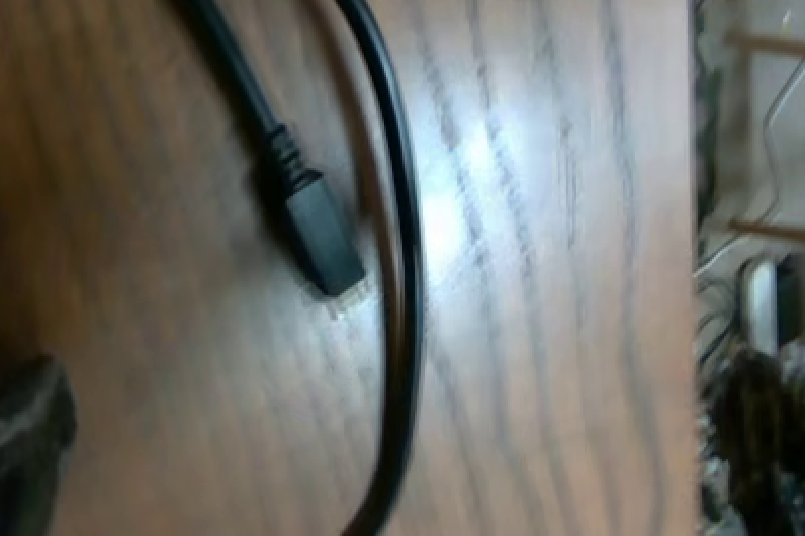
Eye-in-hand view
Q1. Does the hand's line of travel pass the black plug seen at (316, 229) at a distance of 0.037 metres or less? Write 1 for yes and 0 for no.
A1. 1

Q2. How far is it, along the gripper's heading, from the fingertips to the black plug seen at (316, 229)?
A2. About 0.027 metres along the axis.

